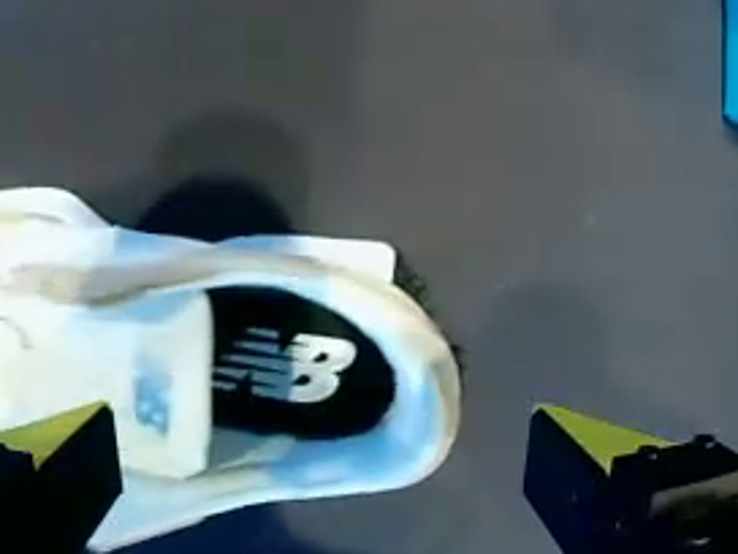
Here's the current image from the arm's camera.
shallower of the point at <663, 509> and the shoe at <126, 343>: the point at <663, 509>
the point at <506, 549> vs the point at <128, 85> nearer: the point at <128, 85>
estimated depth of the point at <310, 283>: 18cm
point-to-point distance the shoe at <126, 343>–the point at <128, 85>: 13cm
the point at <356, 286> depth: 18cm
